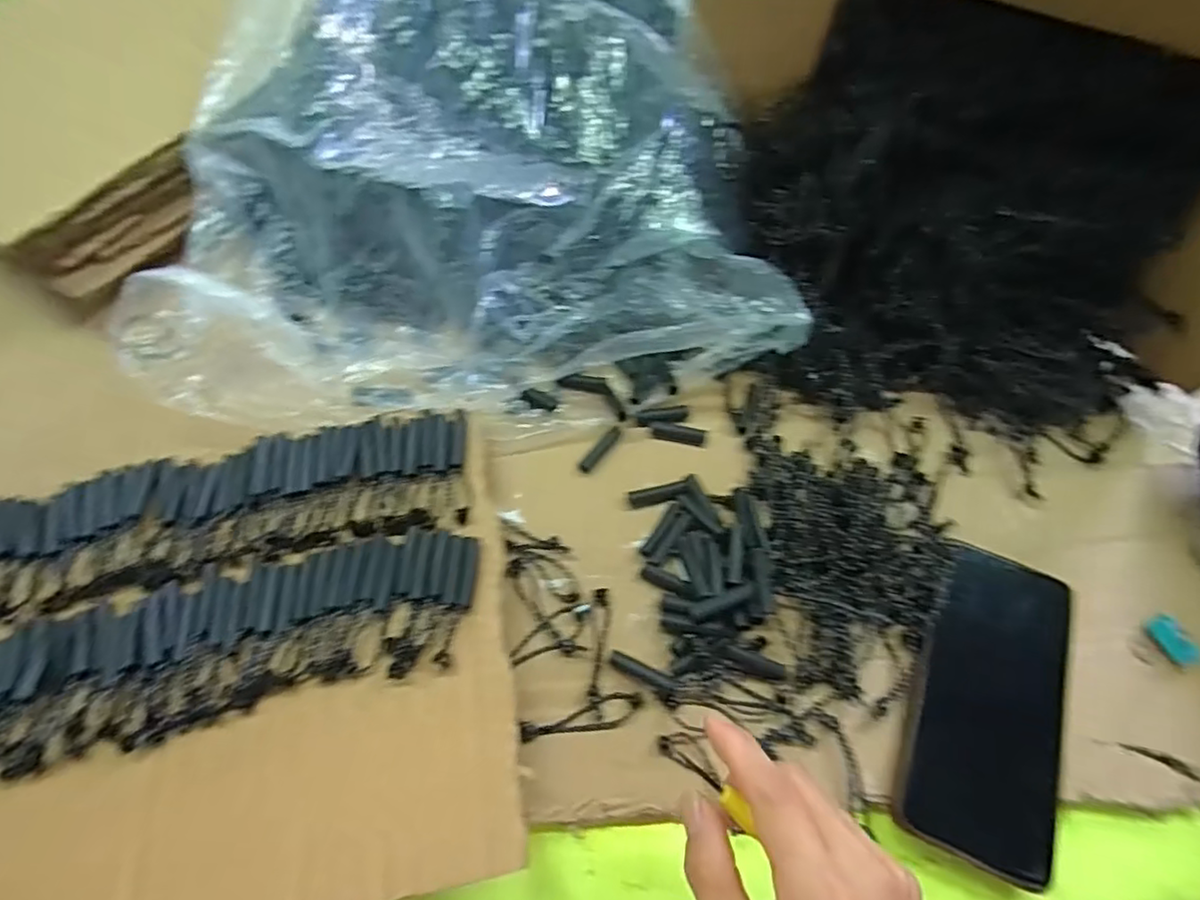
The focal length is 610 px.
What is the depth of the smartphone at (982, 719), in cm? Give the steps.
Edges: (995, 553), (971, 860)
True span parallel to the image plane ≈ 16.3 cm
Span in the image = √((995 − 971)² + (860 − 553)²) = 308 px
Depth = focal length × true span ÷ span in the image = 610 × 16.3 ÷ 308 = 32.3 cm
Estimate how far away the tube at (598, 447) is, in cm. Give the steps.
Edges: (620, 427), (580, 472)
True span parallel to the image plane ≈ 3.8 cm
Span in the image = √((620 − 580)² + (472 − 427)²) = 60 px
Depth = focal length × true span ÷ span in the image = 610 × 3.8 ÷ 60 = 38.6 cm
